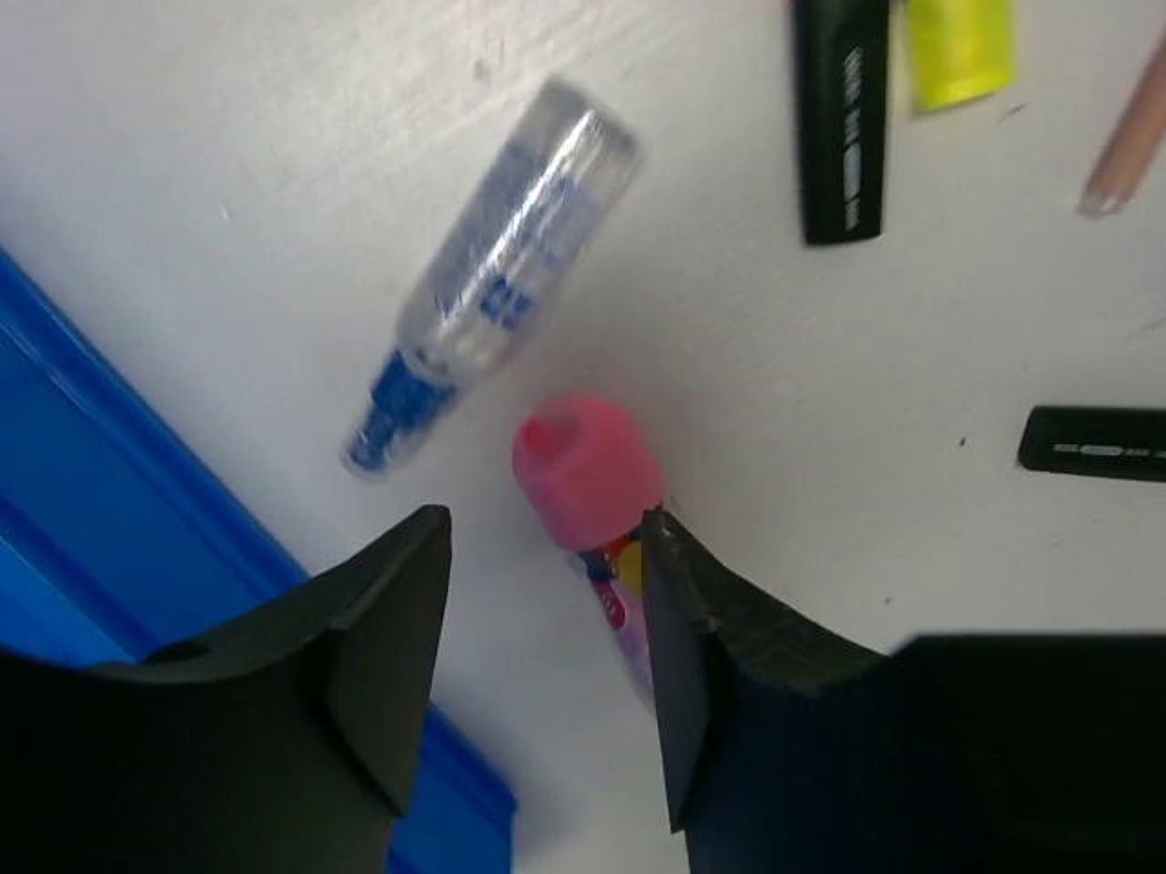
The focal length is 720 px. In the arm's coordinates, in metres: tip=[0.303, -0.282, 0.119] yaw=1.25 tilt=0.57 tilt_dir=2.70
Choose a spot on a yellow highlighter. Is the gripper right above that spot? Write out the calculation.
Yellow highlighter: at (957, 37)
Going straight down, the gripper lands at: (533, 402)
Error right in the image ≈ 0.119 m
Error up in the image ≈ 0.109 m
Image right, in the arm's axes = (cos(yaw), sin(yaw)) = (cos(1.25), sin(1.25)) = (0.315, 0.949)
Image up, in the arm's axes = (-sin(yaw), cos(yaw)) = (-0.949, 0.315)
Move = error right × image right + error up × image up = 0.119 × (0.315, 0.949) + 0.109 × (-0.949, 0.315) = (-0.066, 0.147) m
New position = tip + move = (0.303, -0.282) + (-0.066, 0.147) = (0.237, -0.135) m
Distance to move = √((-0.066)² + 0.147²) = 0.161 m
Lined up (within 0.02 m)? 0.161 ≥ 0.02, so no
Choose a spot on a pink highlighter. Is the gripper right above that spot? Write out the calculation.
Pink highlighter: at (589, 474)
Going straight down, the gripper lands at: (533, 402)
Error right in the image ≈ 0.015 m
Error up in the image ≈ -0.012 m
Image right, in the arm's axes = (cos(yaw), sin(yaw)) = (cos(1.25), sin(1.25)) = (0.315, 0.949)
Image up, in the arm's axes = (-sin(yaw), cos(yaw)) = (-0.949, 0.315)
Move = error right × image right + error up × image up = 0.015 × (0.315, 0.949) + (-0.012) × (-0.949, 0.315) = (0.016, 0.010) m
New position = tip + move = (0.303, -0.282) + (0.016, 0.010) = (0.319, -0.272) m
Distance to move = √(0.016² + 0.010²) = 0.019 m
Lined up (within 0.02 m)? 0.019 < 0.02, so yes
